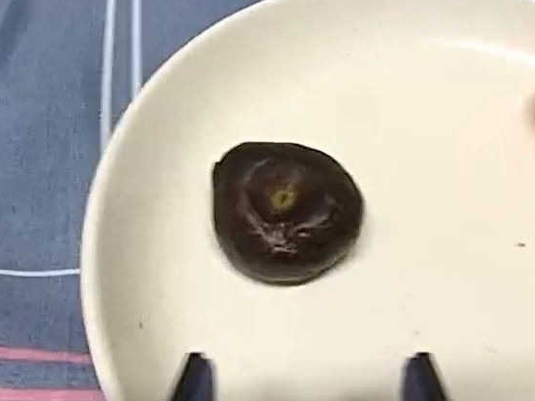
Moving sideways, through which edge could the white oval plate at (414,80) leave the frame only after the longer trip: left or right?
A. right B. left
B.
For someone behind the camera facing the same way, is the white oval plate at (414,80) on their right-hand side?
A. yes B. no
A.
